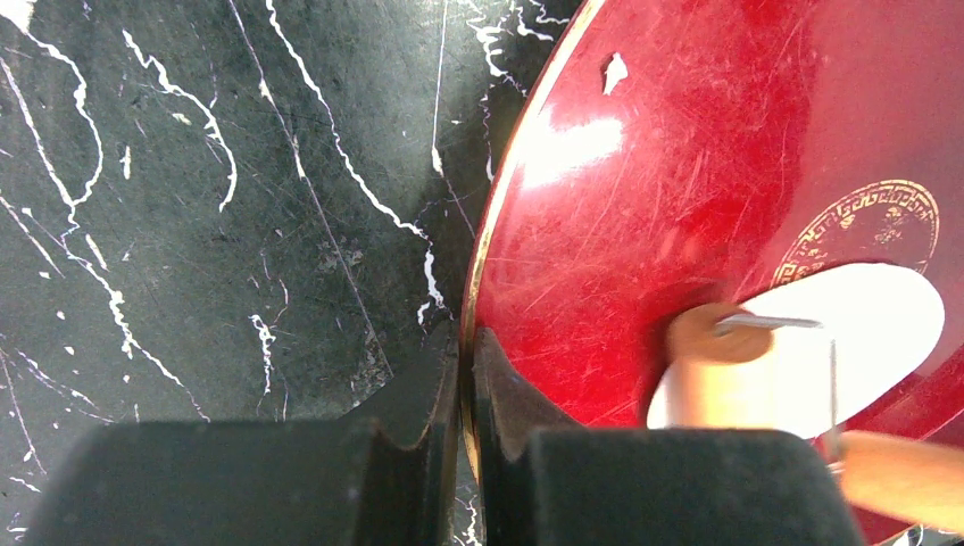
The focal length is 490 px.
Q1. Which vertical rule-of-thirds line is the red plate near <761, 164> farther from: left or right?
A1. left

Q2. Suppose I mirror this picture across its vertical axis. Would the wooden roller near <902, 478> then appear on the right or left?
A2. left

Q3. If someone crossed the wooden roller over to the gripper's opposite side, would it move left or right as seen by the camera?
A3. left

